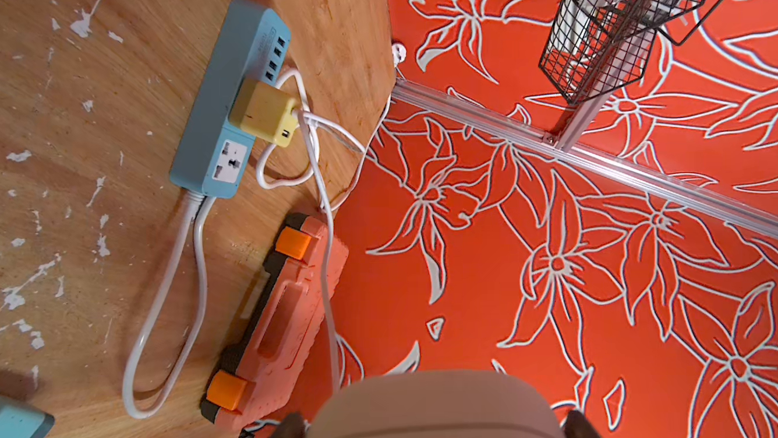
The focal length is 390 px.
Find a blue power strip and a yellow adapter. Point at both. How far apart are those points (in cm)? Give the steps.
Blue power strip: pixel (253, 42), depth ≈ 32.6 cm
Yellow adapter: pixel (264, 108), depth ≈ 32.3 cm
Offset across the image ≈ 5.3 cm
Depth offset = 32.6 - 32.3 = 0.3 cm
Total distance = √(offset across the image² + depth offset²) = √(5.3² + 0.3²) = 5.3 cm
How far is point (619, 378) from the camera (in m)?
0.771
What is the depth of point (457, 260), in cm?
83.3
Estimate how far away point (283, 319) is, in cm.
54.4
